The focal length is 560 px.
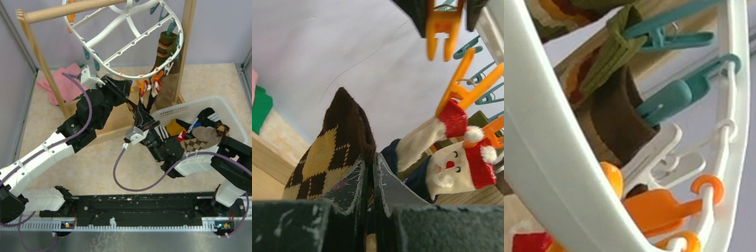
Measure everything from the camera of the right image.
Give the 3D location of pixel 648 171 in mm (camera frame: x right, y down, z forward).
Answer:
(9, 24, 295)

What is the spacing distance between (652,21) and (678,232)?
0.153 metres

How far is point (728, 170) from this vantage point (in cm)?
27.6

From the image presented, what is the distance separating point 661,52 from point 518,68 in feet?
0.927

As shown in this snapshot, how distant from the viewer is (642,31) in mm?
348

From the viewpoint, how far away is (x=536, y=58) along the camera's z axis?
0.080m

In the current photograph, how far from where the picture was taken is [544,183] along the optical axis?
0.299 ft

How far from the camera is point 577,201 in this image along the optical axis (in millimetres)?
95

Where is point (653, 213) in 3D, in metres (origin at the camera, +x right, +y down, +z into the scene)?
(0.010, 0.039, 0.252)

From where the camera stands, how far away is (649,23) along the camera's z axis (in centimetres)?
35.2

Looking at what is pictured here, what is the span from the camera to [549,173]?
9.0 centimetres

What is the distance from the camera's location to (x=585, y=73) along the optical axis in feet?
1.129

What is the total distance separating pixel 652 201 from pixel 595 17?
0.173 m

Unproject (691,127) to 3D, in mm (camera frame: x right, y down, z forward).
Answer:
(90, 5, 899)

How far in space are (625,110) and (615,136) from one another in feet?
0.053

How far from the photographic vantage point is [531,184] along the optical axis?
9.1 cm
